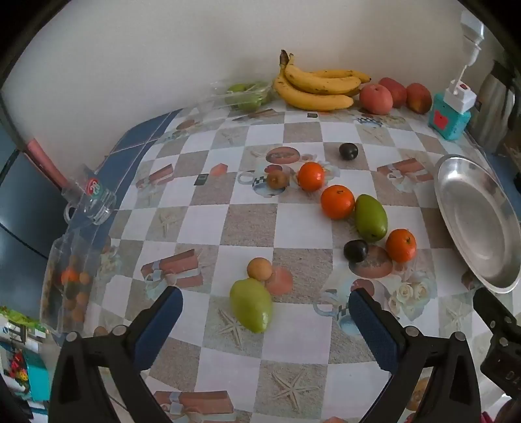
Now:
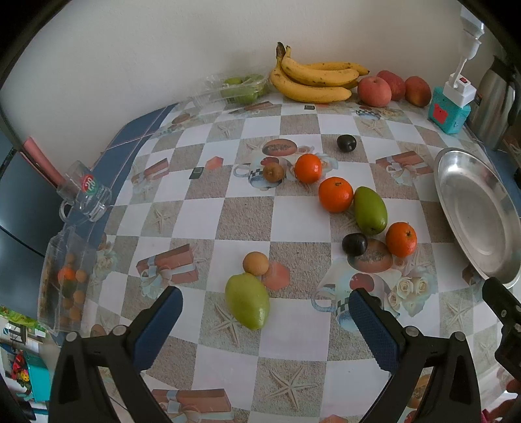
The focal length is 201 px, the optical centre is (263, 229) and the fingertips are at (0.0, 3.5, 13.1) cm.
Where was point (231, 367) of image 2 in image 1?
[234, 370]
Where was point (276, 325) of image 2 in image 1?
[279, 328]
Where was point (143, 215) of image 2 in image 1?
[148, 220]
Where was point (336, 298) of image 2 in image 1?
[338, 303]
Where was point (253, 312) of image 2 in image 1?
[257, 316]
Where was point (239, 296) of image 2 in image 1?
[243, 300]
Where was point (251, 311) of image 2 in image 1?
[255, 315]
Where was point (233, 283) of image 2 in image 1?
[238, 288]
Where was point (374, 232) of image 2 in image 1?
[375, 239]
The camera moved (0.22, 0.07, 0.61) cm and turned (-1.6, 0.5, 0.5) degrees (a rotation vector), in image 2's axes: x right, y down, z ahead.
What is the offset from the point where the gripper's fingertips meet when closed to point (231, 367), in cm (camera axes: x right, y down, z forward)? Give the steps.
Match in image 1: (234, 370)
Lens distortion: too large to triangulate
Depth ≈ 16.5 cm
Right of the camera ≈ -3.3 cm
Down from the camera ≈ 14.0 cm
Offset = (right, down, depth) - fingertips = (-3.3, 14.0, 16.5) - (0.0, 3.5, 13.1) = (-3.3, 10.5, 3.4) cm
If I closed now, would that point be between the fingertips? no
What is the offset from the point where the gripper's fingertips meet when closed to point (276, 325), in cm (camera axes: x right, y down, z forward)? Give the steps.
Match in image 1: (279, 328)
Lens distortion: small
Without the rotation = (279, 328) rotated by (1.6, -0.5, -0.5) degrees = (278, 321)
Disparity in y = 321 - 325 = -4 px, too small to triangulate
Depth ≈ 17.9 cm
Right of the camera ≈ 1.2 cm
Down from the camera ≈ 9.4 cm
Offset = (right, down, depth) - fingertips = (1.2, 9.4, 17.9) - (0.0, 3.5, 13.1) = (1.2, 5.9, 4.8) cm
If I closed now, would that point be between the fingertips? no
